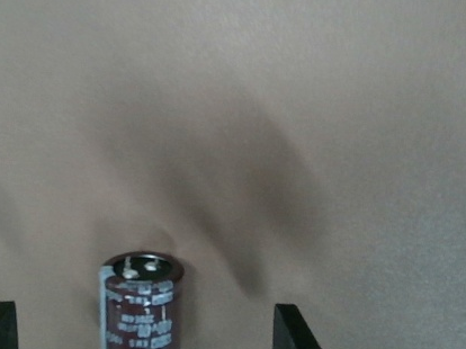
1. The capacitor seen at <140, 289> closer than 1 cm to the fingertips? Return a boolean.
false
